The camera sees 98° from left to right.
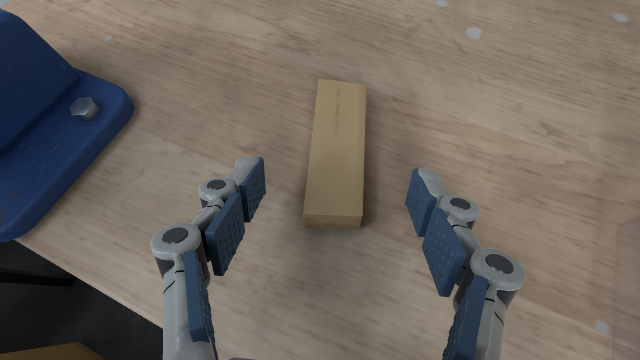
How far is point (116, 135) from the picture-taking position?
0.213 m

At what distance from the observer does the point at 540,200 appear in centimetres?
18.7

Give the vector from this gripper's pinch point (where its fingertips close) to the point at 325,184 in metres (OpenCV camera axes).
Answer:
(-0.004, -0.004, 0.026)

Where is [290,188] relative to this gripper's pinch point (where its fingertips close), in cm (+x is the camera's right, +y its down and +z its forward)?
(-2.8, -0.1, 5.3)

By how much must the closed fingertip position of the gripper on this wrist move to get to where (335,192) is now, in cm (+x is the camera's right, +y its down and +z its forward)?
(0.1, 0.1, 2.4)

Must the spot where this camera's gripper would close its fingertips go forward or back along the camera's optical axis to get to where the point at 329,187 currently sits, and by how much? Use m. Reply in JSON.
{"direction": "forward", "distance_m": 0.025}

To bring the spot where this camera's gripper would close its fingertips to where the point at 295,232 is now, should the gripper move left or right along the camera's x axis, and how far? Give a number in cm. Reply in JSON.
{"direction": "left", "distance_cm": 2.3}

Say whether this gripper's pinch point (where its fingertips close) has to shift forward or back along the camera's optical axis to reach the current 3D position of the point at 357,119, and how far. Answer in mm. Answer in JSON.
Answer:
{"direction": "forward", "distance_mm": 46}

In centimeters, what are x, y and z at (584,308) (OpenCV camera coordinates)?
(15.2, 7.4, 16.0)

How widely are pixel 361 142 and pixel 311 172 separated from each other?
0.126 feet

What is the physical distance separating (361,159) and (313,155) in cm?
3.0

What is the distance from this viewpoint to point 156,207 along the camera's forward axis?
18.9cm

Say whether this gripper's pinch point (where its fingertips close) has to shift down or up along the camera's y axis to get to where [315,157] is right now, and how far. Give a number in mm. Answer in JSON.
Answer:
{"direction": "up", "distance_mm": 20}

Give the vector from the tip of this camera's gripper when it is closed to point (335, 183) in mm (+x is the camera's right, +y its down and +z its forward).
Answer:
(2, -4, 27)

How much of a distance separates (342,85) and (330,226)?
0.098 m

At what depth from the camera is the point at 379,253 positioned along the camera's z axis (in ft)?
0.572

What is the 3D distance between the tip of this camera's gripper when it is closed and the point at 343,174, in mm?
31

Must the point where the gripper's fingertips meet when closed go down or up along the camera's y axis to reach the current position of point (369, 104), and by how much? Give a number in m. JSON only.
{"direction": "up", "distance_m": 0.066}

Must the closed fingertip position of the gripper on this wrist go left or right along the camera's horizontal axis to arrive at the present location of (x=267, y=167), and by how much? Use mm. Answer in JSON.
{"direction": "left", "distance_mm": 45}

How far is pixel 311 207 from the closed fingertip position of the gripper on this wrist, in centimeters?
2.5
